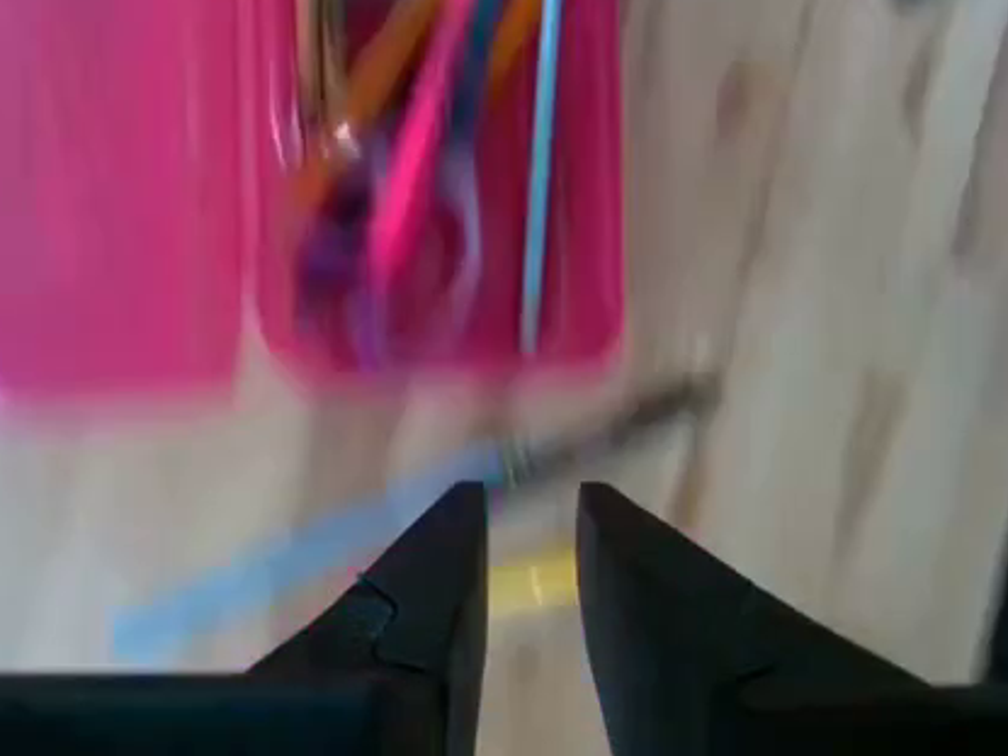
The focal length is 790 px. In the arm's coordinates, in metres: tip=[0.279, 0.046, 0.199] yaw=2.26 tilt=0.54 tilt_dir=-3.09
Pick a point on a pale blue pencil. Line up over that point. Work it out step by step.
Pale blue pencil: pixel (248, 587)
Spot straight below the gripper: (316, 479)
Offset right in the picture: about -0.025 m
Offset up in the picture: about -0.040 m
Picture right, in the arm's axes = (cos(yaw), sin(yaw)) = (cos(2.26), sin(2.26)) = (-0.636, 0.772)
Picture up, in the arm's axes = (-sin(yaw), cos(yaw)) = (-0.772, -0.636)
Move = offset right * picture right + offset up * picture up = -0.025 * (-0.636, 0.772) + (-0.040) * (-0.772, -0.636) = (0.047, 0.006) m
Target = tip + move = (0.279, 0.046) + (0.047, 0.006) = (0.326, 0.052) m
Distance to move = sqrt(0.047^2 + 0.006^2) = 0.047 m
Lined up before the move (within 0.02 m)? 0.047 >= 0.02, so no
